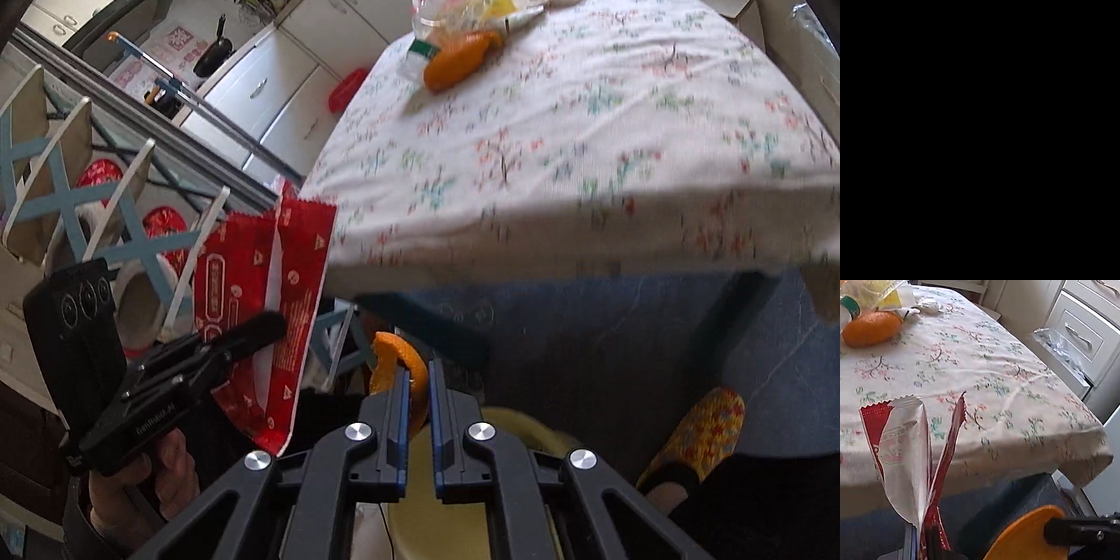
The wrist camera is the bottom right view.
<question>For this image, determine the depth of point (1084, 476).
[A] 1609 millimetres [B] 823 millimetres [C] 421 millimetres</question>
<answer>[C]</answer>
<question>For this image, determine the depth of the table at (860, 379).
[A] 168 millimetres [B] 112 millimetres [C] 75 millimetres [D] 252 millimetres</question>
<answer>[D]</answer>
<question>For this image, determine the depth of point (917, 480).
[A] 242 millimetres [B] 1052 millimetres [C] 504 millimetres [D] 116 millimetres</question>
<answer>[D]</answer>
